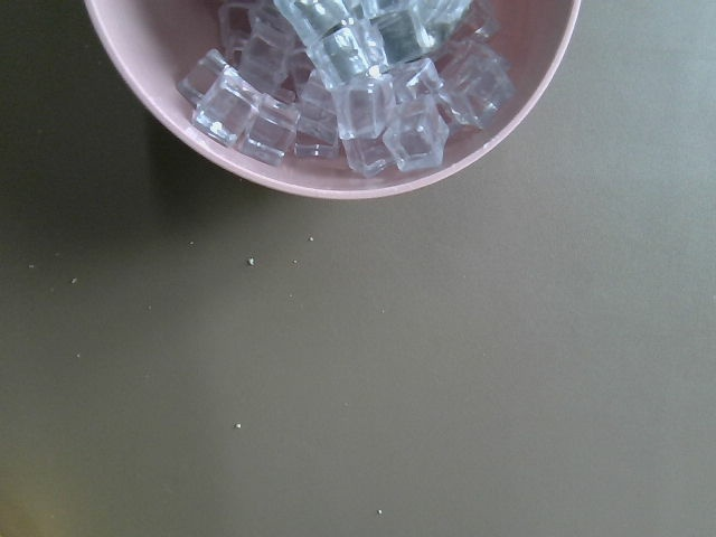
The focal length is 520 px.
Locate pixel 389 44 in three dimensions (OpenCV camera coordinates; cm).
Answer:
(1.3, -9.8, 22.7)

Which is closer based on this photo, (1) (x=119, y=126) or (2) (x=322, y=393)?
(1) (x=119, y=126)

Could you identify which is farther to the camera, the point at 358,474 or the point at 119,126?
the point at 358,474

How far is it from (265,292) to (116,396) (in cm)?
10.6

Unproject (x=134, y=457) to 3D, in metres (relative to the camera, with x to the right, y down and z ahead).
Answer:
(-0.135, 0.114, 0.310)

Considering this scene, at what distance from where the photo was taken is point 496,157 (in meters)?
0.319

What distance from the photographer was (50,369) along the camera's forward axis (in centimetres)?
29.8

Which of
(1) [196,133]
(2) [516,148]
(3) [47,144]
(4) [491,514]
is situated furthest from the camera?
(4) [491,514]

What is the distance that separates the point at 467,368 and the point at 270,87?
0.674 feet

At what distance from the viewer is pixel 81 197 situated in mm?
291

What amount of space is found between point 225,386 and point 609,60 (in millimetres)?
311

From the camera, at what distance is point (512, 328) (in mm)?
332

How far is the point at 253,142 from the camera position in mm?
231

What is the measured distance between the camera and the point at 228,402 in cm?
31.4

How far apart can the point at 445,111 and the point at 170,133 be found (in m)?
0.158

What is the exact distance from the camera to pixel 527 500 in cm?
34.6

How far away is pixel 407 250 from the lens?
318 millimetres

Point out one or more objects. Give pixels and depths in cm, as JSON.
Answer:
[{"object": "pink ice bowl", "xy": [337, 101], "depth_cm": 22.9}]
